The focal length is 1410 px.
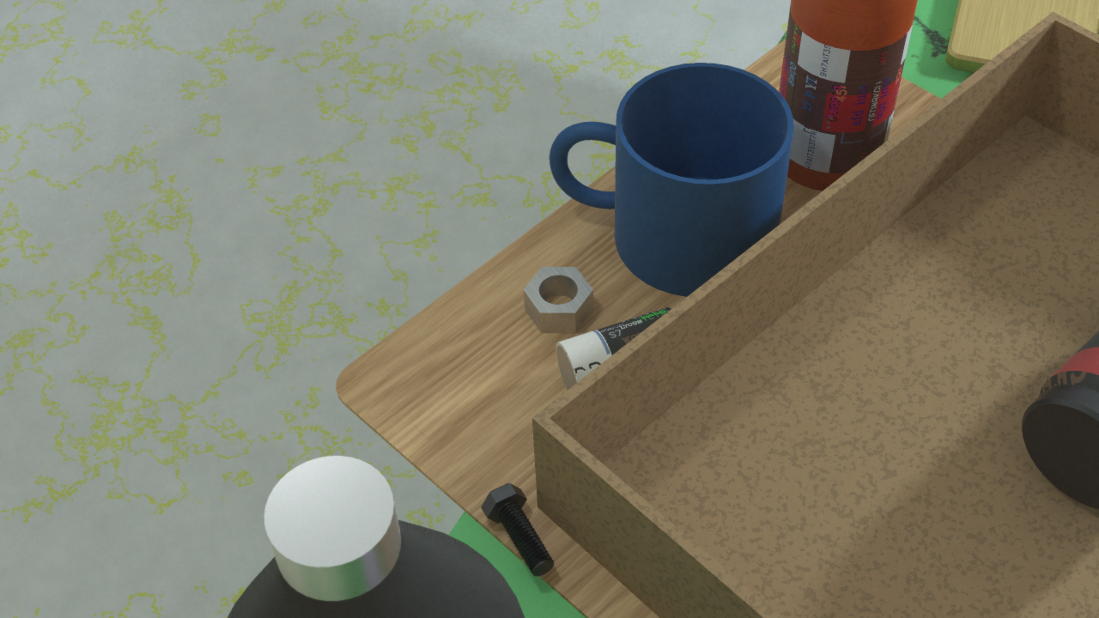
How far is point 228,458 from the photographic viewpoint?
5.306 feet

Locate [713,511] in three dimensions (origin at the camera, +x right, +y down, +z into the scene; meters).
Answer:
(0.079, 0.097, 0.678)

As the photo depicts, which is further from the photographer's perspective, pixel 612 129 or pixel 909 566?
pixel 612 129

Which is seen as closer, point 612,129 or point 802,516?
point 802,516

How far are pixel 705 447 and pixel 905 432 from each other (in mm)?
100

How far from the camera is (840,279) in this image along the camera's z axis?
769 millimetres

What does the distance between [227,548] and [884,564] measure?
103.0 cm

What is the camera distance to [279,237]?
1.84 m

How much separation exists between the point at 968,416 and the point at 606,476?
21.3cm

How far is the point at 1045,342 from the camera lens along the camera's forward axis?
2.420ft

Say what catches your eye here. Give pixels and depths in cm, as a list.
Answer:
- mug (695, 143): 80.0 cm

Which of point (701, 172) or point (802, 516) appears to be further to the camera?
point (701, 172)

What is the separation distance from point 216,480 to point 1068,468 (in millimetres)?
1131

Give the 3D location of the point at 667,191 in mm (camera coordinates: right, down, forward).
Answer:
(59, -59, 711)

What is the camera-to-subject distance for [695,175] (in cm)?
81.9

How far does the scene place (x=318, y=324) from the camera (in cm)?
174.1

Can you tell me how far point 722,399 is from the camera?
0.72 meters

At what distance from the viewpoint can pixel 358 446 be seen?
1623 millimetres
